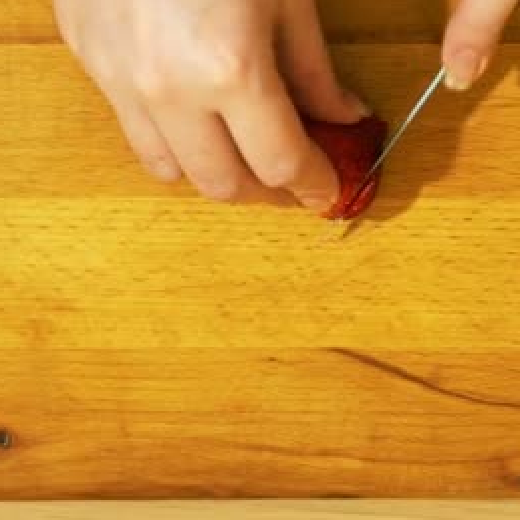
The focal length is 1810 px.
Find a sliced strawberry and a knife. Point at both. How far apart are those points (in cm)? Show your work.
Sliced strawberry: pixel (351, 160), depth ≈ 57.7 cm
Knife: pixel (442, 77), depth ≈ 59.1 cm
Offset in the image plane ≈ 4.0 cm
Depth offset = 59.1 − 57.7 = 1.4 cm
Distance = √(offset in the image plane² + depth offset²) = √(4.0² + 1.4²) = 4.2 cm
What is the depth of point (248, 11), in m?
0.532
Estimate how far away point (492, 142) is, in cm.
59.6
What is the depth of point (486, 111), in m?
0.596
